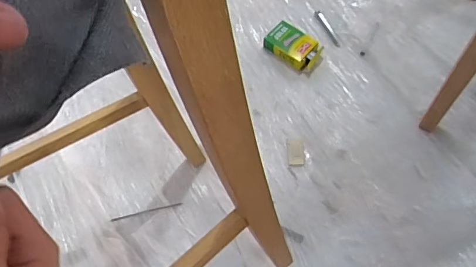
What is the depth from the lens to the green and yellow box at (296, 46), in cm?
100.9
